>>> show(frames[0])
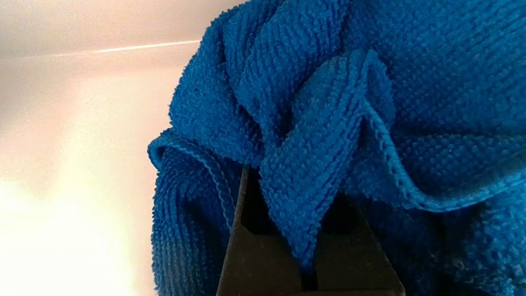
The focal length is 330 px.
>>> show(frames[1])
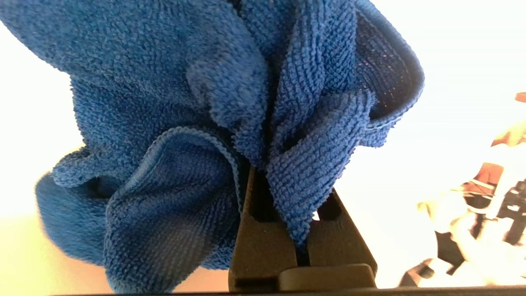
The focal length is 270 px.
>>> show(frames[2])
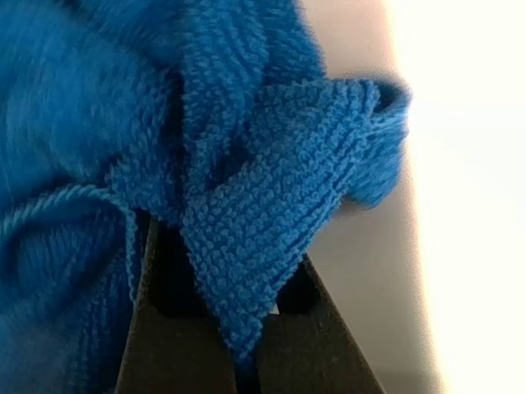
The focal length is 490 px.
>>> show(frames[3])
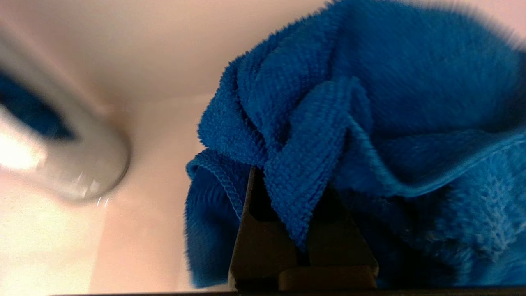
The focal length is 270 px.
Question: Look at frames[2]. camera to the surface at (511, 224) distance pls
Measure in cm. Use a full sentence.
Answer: The surface at (511, 224) lies at roughly 19.7 cm from the camera.

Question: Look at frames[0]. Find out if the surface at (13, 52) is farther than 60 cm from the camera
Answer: Nope.

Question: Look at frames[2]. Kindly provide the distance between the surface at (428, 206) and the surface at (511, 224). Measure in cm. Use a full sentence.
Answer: The surface at (428, 206) and the surface at (511, 224) sit about 3.5 cm from each other.

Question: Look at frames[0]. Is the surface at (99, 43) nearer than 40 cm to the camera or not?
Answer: Yep.

